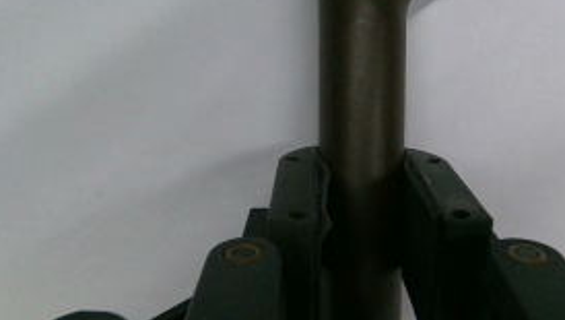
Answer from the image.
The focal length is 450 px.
The 3D distance between pixel (58, 7) and pixel (19, 285) comes to 0.067 m.
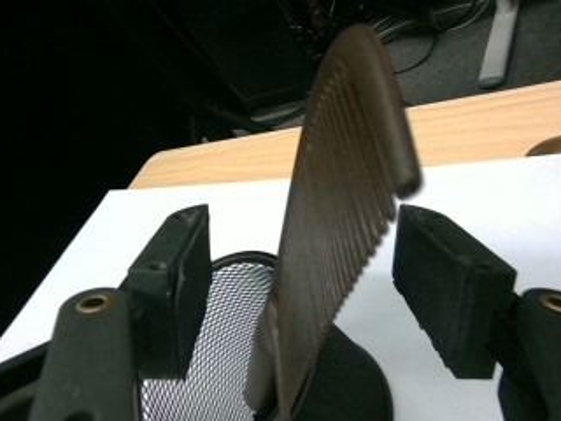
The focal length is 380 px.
The 3D distance between pixel (560, 125) and pixel (120, 90) comes to 1.384 m.
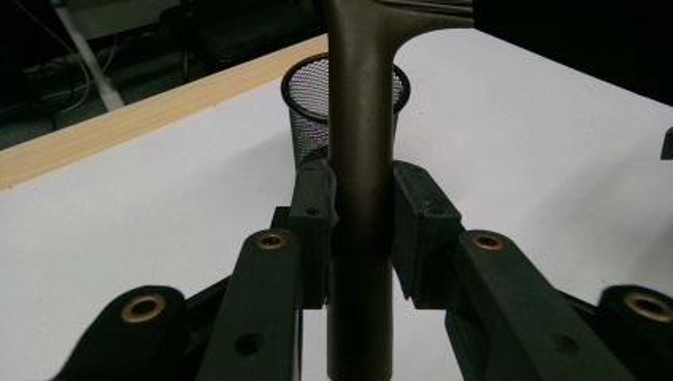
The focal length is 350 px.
The 3D distance between pixel (154, 178) and pixel (164, 56) comes to 1.731 m.
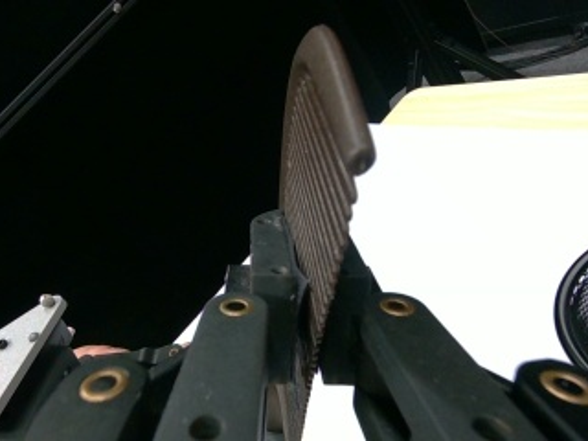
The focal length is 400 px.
The 3D distance between pixel (22, 401) and pixel (124, 313) comes to 1.089 m.
